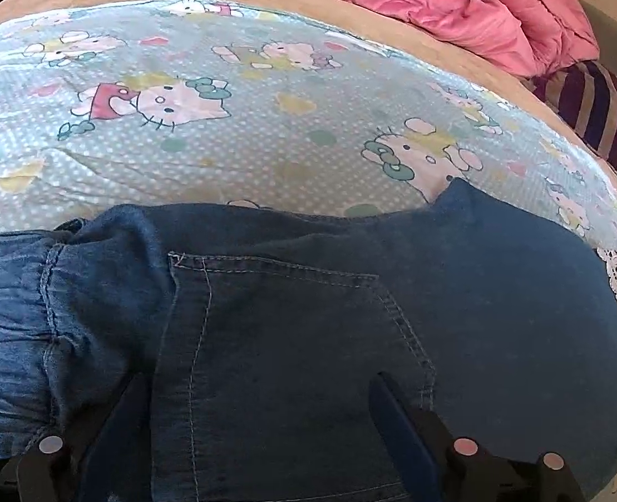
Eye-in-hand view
please estimate depth for the pants @ (261, 322)
Give it in centimeters. Digits only.
=> 12.2
The back pocket @ (277, 383): more than 17 centimetres from the lens or not? (Y/N)
=> N.
Could you tell me how far apart the pants @ (261, 322) and the back pocket @ (277, 383) really are (centimeters)? Digits only.
=> 2.3
Work out how far pixel (279, 122) is from the camera's viewpoint. Give it in centimeters. Digits only.
=> 24.2
Find which of pixel (154, 25) and pixel (286, 470) lies farther from the camera.
=> pixel (154, 25)
I want to know how far pixel (272, 475) is from the camera. Give it in centimeters. Digits only.
=> 9.4
